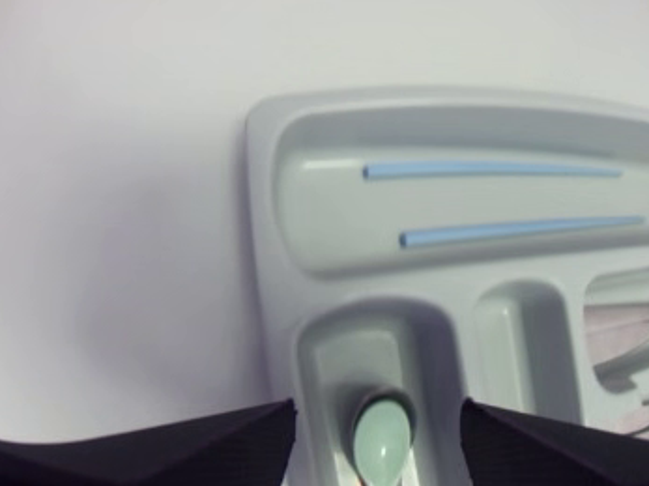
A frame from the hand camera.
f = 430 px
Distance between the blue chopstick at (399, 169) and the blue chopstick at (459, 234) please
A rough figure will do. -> About 0.04 m.
